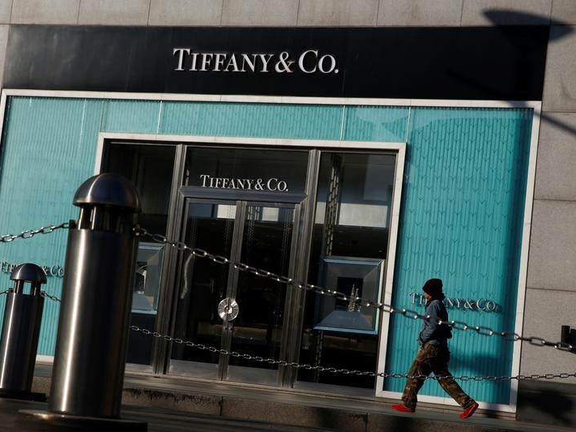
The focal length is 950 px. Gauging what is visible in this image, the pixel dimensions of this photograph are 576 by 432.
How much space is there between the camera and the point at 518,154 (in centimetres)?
1201

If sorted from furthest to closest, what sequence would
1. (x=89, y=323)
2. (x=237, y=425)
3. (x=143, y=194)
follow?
(x=143, y=194) → (x=237, y=425) → (x=89, y=323)

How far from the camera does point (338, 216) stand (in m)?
12.7

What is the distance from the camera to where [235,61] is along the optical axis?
13214 mm

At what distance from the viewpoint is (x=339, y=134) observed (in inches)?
498

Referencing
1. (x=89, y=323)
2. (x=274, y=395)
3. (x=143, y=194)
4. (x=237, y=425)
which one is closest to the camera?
(x=89, y=323)

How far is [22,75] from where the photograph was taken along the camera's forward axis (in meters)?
14.0

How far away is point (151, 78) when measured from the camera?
13.5 meters

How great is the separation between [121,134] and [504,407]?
249 inches

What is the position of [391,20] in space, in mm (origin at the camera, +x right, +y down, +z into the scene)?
(1380, -2599, 12721)

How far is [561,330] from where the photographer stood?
11.5 m

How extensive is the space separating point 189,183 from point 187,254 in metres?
0.99

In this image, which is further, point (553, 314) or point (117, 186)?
point (553, 314)

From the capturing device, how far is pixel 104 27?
13.8 m

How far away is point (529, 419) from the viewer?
11.4 meters

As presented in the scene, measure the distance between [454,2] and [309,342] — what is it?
15.9ft

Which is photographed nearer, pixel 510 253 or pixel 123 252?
pixel 123 252

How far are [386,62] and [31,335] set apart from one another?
6797 millimetres

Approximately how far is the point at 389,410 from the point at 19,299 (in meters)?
4.68

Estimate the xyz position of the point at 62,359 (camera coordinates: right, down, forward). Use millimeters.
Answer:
(-1091, 694, 4617)

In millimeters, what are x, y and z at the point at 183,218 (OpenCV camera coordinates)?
(-1450, 34, 13240)

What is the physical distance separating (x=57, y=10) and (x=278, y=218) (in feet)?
15.1

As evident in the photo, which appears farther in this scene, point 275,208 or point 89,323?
point 275,208
